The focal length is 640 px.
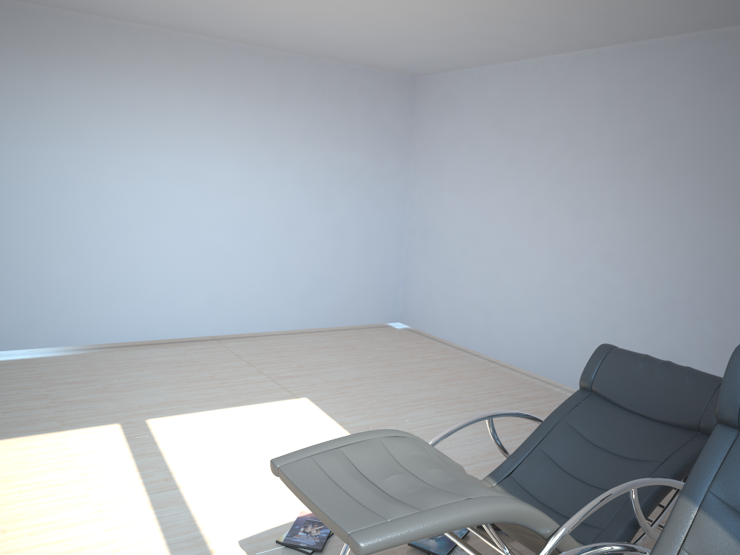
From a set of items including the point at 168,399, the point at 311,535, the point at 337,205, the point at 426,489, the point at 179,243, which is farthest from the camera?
the point at 337,205

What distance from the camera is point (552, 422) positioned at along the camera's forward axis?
3.11 metres

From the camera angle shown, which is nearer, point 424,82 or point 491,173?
point 491,173

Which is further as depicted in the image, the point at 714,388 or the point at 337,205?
the point at 337,205

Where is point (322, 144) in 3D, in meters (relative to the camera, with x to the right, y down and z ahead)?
(-0.51, -1.43, 6.86)

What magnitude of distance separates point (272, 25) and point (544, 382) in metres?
3.94

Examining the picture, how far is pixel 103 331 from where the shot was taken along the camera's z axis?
594 centimetres

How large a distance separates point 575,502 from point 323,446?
1.15m

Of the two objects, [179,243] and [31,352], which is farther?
[179,243]

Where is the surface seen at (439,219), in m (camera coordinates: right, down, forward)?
(0.77, -0.65, 7.12)

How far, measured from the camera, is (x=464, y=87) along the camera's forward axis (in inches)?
265

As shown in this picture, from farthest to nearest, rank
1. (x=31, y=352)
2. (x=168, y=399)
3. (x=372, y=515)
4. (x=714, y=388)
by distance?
(x=31, y=352), (x=168, y=399), (x=714, y=388), (x=372, y=515)

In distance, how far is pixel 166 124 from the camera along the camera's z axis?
5.95 meters

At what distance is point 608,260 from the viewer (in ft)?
17.4

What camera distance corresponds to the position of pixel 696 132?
4.66 m

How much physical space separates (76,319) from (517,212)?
420 cm

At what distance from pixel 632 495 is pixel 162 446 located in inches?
109

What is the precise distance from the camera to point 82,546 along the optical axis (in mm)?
2858

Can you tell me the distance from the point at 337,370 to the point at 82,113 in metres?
3.16

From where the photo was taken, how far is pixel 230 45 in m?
6.15

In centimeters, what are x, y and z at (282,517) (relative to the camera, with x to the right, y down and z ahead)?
(-44, 121, 323)

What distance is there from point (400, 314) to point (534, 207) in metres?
2.41

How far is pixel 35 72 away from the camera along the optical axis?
17.4 ft
